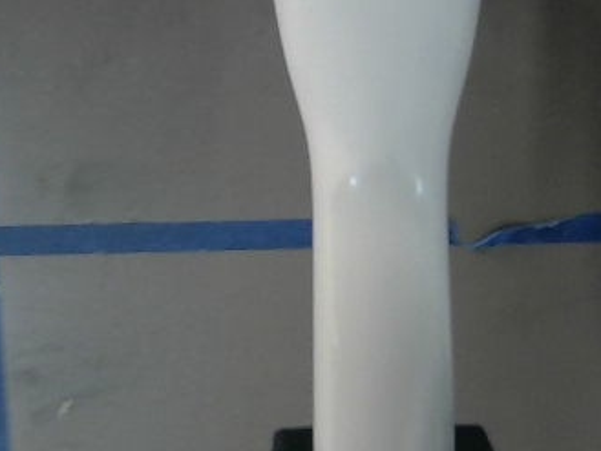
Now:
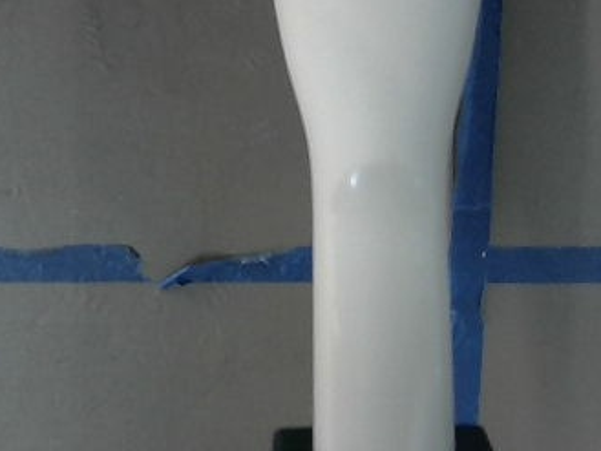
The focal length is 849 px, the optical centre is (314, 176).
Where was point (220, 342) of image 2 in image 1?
[514, 292]
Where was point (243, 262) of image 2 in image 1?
[537, 227]
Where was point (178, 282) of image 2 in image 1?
[488, 244]
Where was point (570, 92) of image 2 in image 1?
out of view
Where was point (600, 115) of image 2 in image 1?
out of view
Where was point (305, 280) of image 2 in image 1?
[584, 241]
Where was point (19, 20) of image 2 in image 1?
hidden
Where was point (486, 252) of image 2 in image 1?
out of view
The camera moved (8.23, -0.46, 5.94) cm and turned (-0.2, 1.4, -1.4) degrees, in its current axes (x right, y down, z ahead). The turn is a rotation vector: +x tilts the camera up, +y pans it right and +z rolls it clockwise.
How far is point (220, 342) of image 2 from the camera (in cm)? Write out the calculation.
Match in image 1: (514, 292)
Lens distortion: small
With the camera's turn undone = (514, 292) rotated by (0.2, -1.4, 1.4) degrees = (489, 293)
Disparity in x = 489 - 220 = 269 px
Pixels from centre = 489 - 314 = 175 px
Depth = (focal length * move right - pixels from centre * move ahead) / disparity = (849 * 8.23 - 175 * 5.94) / 269 = (6987.27 - 1039.5) / 269 = 5947.77 / 269 = 22.1 cm
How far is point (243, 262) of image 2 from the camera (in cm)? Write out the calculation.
Match in image 1: (537, 227)
Lens distortion: small
With the camera's turn undone = (537, 227) rotated by (0.2, -1.4, 1.4) degrees = (514, 229)
Disparity in x = 514 - 243 = 271 px
Pixels from centre = 514 - 314 = 200 px
Depth = (focal length * move right - pixels from centre * move ahead) / disparity = (849 * 8.23 - 200 * 5.94) / 271 = (6987.27 - 1188) / 271 = 5799.27 / 271 = 21.4 cm
